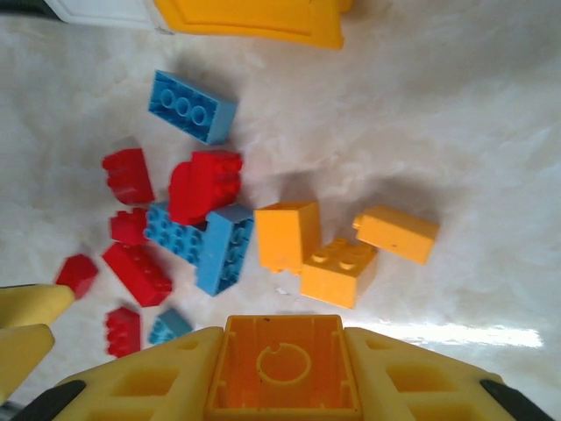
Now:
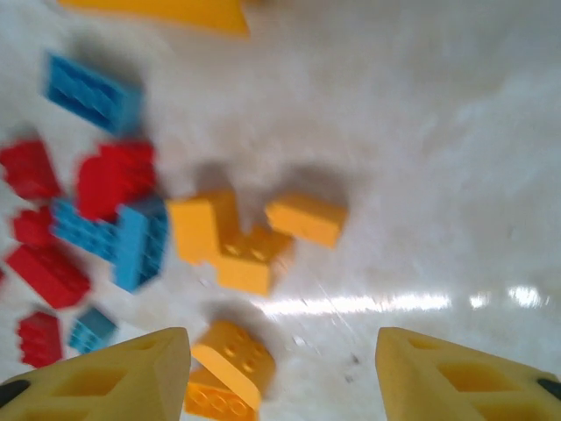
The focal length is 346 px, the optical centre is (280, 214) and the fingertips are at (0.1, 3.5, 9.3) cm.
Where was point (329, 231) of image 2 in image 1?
[421, 246]
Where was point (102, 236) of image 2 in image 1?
[188, 239]
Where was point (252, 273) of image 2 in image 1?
[339, 284]
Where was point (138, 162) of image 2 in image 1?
[225, 169]
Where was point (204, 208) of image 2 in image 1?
[291, 214]
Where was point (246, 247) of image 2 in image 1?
[331, 258]
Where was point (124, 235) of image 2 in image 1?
[209, 239]
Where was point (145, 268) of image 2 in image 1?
[224, 273]
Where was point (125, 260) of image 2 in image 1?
[208, 264]
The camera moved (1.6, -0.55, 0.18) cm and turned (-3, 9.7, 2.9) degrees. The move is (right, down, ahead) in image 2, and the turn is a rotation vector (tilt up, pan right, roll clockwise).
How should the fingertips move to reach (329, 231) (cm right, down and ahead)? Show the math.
Match in image 1: (421, 246)
Lens distortion: small
Without the rotation = (421, 246) rotated by (3, -9.7, -2.9) degrees = (357, 221)
Parallax in x = 357 - 329 = 28 px
Pixels from centre = 357 - 280 = 77 px
Depth = (focal length * move right - pixels from centre * move ahead) / parallax = (346 * 1.6 - 77 * 0.18) / 28 = (553.6 - 13.86) / 28 = 539.74 / 28 = 19.3 cm
Right of the camera = (x - centre x) * depth / focal length = (329 - 280) * 19.3 / 346 = 2.7 cm
Down from the camera = (y - centre y) * depth / focal length = (231 - 214) * 19.3 / 346 = 0.9 cm
Offset = (right, down, depth) - fingertips = (2.7, 0.9, 19.3) - (0.1, 3.5, 9.3) = (2.6, -2.6, 10.0) cm
Between the fingers? no
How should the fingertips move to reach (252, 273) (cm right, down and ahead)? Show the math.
Match in image 1: (339, 284)
Lens distortion: small
Without the rotation = (339, 284) rotated by (3, -9.7, -2.9) degrees = (283, 263)
Parallax in x = 283 - 252 = 31 px
Pixels from centre = 283 - 280 = 3 px
Depth = (focal length * move right - pixels from centre * move ahead) / parallax = (346 * 1.6 - 3 * 0.18) / 31 = (553.6 - 0.54) / 31 = 553.06 / 31 = 17.8 cm
Right of the camera = (x - centre x) * depth / focal length = (252 - 280) * 17.8 / 346 = -1.4 cm
Down from the camera = (y - centre y) * depth / focal length = (273 - 214) * 17.8 / 346 = 3.0 cm
Offset = (right, down, depth) - fingertips = (-1.4, 3.0, 17.8) - (0.1, 3.5, 9.3) = (-1.5, -0.5, 8.5) cm
Between the fingers? no
